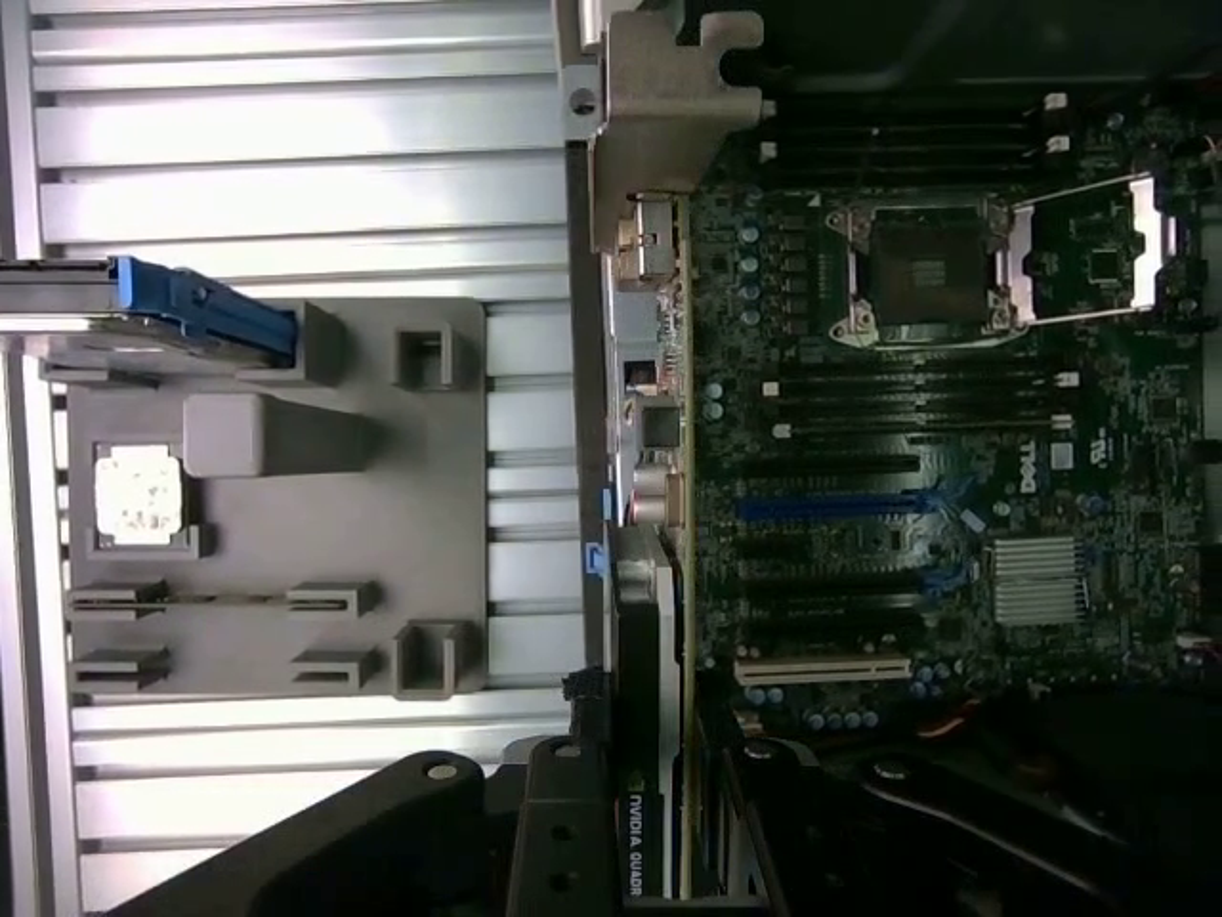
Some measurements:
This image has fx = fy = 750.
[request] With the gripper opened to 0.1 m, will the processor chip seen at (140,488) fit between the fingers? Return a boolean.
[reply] True
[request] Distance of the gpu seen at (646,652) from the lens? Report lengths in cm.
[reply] 13.9 cm
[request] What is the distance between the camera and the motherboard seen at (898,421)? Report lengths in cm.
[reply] 38.0 cm
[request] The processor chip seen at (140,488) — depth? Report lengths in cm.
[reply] 37.6 cm
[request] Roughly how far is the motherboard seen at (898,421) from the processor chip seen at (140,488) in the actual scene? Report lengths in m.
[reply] 0.385 m
